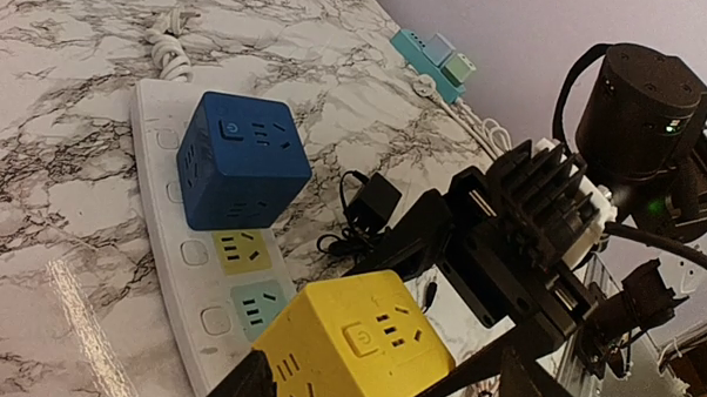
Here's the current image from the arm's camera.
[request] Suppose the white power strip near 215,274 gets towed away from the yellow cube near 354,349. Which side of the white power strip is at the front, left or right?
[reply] left
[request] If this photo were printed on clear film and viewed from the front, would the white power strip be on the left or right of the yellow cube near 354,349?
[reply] left
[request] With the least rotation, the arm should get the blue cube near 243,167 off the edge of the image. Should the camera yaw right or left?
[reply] right
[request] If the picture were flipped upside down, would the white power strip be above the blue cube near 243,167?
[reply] yes
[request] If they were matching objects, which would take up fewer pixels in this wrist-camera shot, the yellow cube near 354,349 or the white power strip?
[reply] the white power strip
